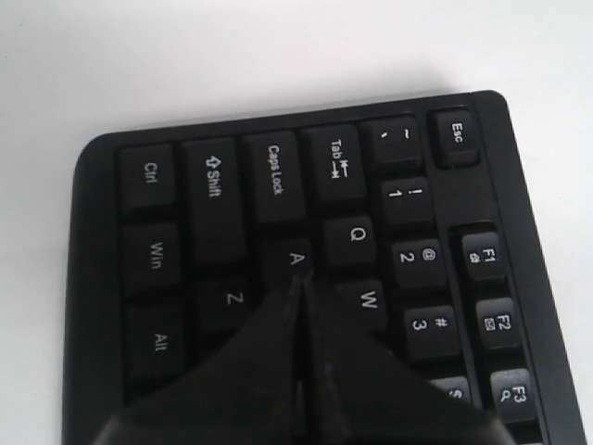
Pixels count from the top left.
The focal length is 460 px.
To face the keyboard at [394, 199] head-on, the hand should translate 3 centimetres to the right and 3 centimetres up.
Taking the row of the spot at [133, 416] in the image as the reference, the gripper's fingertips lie above it.
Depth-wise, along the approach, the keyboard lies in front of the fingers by 3 centimetres.
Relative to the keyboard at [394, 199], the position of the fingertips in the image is lower.
